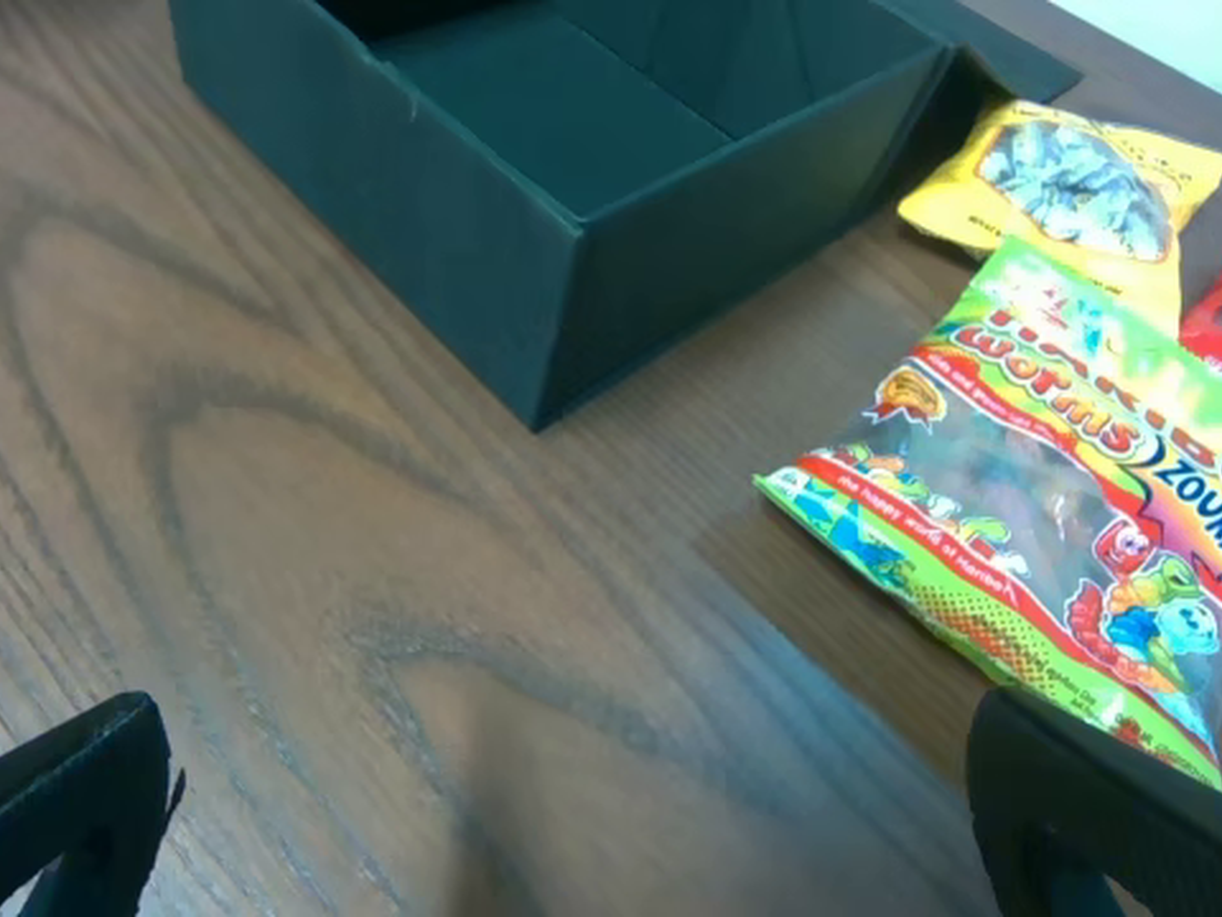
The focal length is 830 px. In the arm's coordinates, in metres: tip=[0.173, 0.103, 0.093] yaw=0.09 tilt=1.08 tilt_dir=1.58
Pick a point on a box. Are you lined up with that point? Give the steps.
Box: pixel (576, 161)
Going straight down, the gripper lands at: (475, 901)
Error right in the picture: about 0.021 m
Error up in the picture: about 0.263 m
Picture right, in the arm's axes = (cos(yaw), sin(yaw)) = (cos(0.09), sin(0.09)) = (0.996, 0.090)
Picture up, in the arm's axes = (-sin(yaw), cos(yaw)) = (-0.090, 0.996)
Move = error right * picture right + error up * picture up = 0.021 * (0.996, 0.090) + 0.263 * (-0.090, 0.996) = (-0.003, 0.264) m
Goal = tip + move = (0.173, 0.103) + (-0.003, 0.264) = (0.170, 0.367) m
Distance to move = sqrt((-0.003)^2 + 0.264^2) = 0.264 m
Lined up (within 0.02 m)? 0.264 >= 0.02, so no
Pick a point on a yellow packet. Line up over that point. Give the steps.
Yellow packet: pixel (1075, 182)
Going straight down, the gripper lands at: (475, 901)
Error right in the picture: about 0.224 m
Error up in the picture: about 0.263 m
Picture right, in the arm's axes = (cos(yaw), sin(yaw)) = (cos(0.09), sin(0.09)) = (0.996, 0.090)
Picture up, in the arm's axes = (-sin(yaw), cos(yaw)) = (-0.090, 0.996)
Move = error right * picture right + error up * picture up = 0.224 * (0.996, 0.090) + 0.263 * (-0.090, 0.996) = (0.199, 0.282) m
Goal = tip + move = (0.173, 0.103) + (0.199, 0.282) = (0.372, 0.385) m
Distance to move = sqrt(0.199^2 + 0.282^2) = 0.345 m
Lined up to begin with (within 0.02 m)? 0.345 >= 0.02, so no
